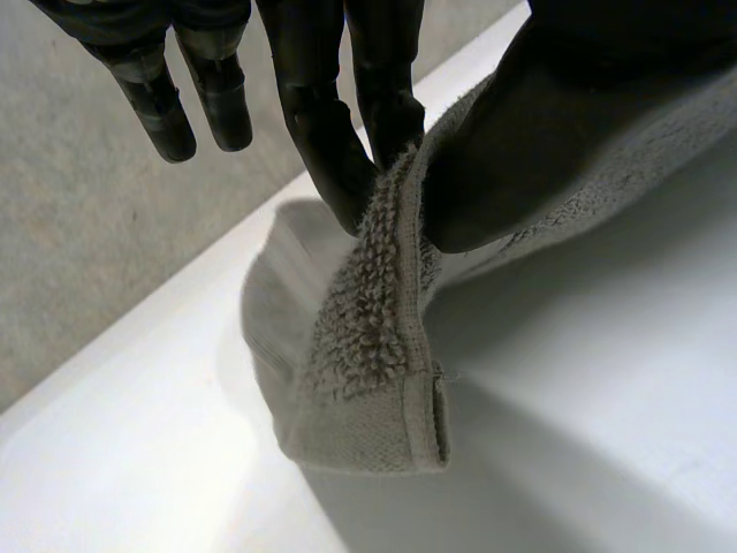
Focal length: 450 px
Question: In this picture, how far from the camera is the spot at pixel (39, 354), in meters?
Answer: 0.630 meters

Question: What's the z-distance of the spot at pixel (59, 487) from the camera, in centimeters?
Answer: 35.8 centimeters

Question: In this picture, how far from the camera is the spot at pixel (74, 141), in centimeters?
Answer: 59.3 centimeters

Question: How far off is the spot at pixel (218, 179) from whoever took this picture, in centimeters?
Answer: 69.3 centimeters

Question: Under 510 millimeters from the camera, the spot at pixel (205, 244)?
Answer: Nope

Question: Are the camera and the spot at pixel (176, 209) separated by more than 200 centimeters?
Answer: Nope

